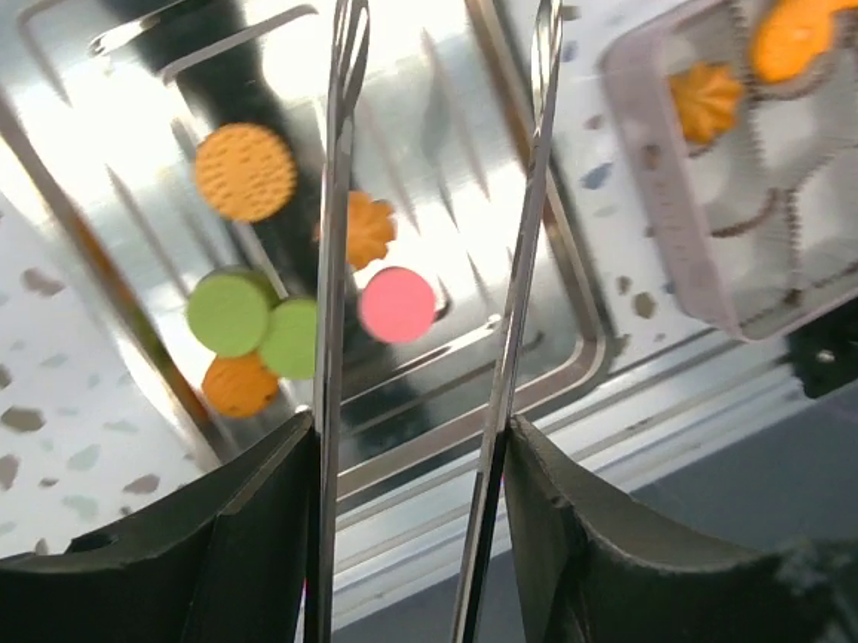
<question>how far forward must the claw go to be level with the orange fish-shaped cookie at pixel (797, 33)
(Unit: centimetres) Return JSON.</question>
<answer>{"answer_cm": 23.7}</answer>
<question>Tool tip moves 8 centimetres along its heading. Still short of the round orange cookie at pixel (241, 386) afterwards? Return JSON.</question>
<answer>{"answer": true}</answer>
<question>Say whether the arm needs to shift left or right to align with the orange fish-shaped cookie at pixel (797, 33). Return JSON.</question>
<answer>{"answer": "right"}</answer>
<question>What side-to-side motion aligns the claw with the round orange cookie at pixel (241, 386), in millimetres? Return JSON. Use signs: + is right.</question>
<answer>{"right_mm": -104}</answer>
